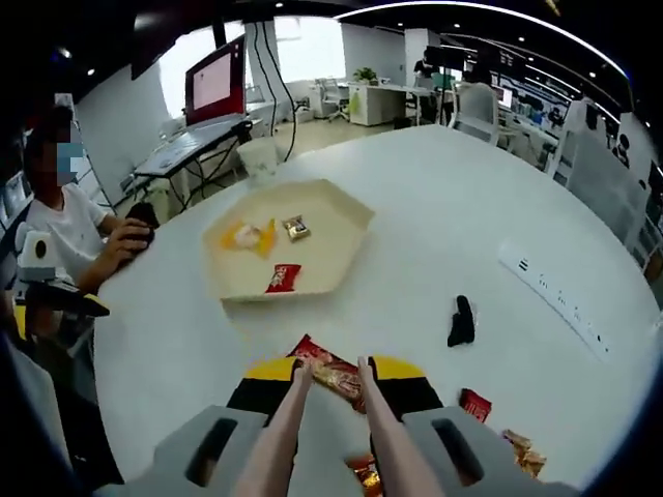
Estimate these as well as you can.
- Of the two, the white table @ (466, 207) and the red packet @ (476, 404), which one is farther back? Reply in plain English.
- The white table, it's more distant.
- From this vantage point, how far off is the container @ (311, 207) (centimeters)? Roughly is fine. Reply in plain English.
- Close to 31 cm.
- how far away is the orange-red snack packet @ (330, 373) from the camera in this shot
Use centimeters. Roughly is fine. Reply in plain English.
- That's 15 cm.
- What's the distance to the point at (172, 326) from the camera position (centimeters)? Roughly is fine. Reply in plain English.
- The point at (172, 326) sits about 19 cm away.
